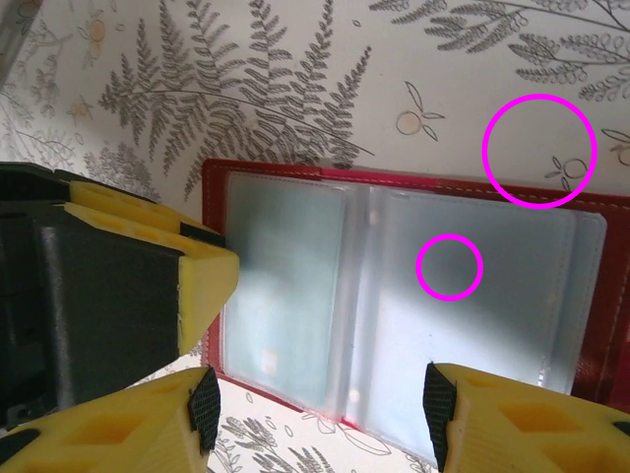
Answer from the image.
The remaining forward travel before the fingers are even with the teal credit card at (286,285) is 6.5 cm.
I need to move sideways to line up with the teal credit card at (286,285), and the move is 1.4 cm to the left.
